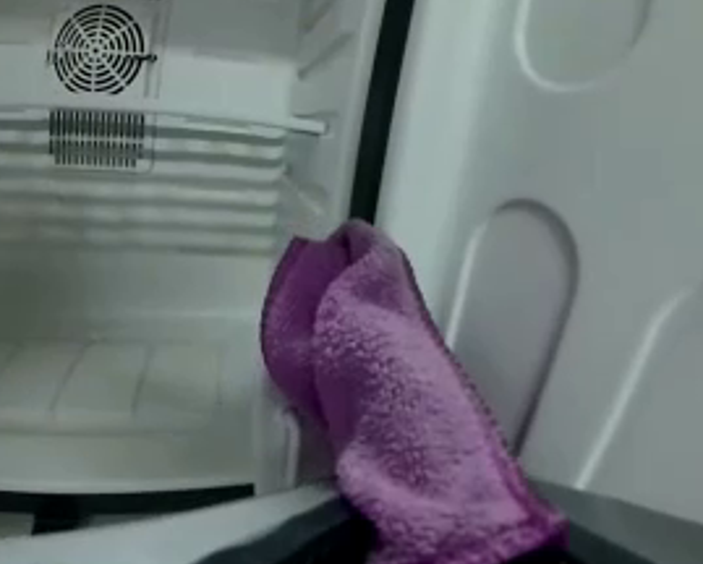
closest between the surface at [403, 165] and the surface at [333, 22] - the surface at [403, 165]
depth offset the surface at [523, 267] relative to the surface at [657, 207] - 1.3 inches
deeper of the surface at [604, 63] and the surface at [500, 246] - the surface at [500, 246]
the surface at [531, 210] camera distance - 3.6 inches
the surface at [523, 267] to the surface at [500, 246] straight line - 0.4 inches
